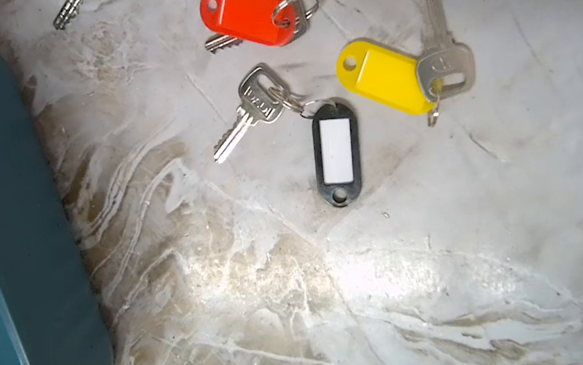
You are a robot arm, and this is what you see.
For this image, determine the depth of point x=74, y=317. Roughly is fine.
25 cm
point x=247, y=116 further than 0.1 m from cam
yes
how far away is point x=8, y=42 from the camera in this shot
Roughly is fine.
26 cm
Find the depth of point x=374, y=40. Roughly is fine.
21 cm
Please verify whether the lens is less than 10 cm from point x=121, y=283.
no
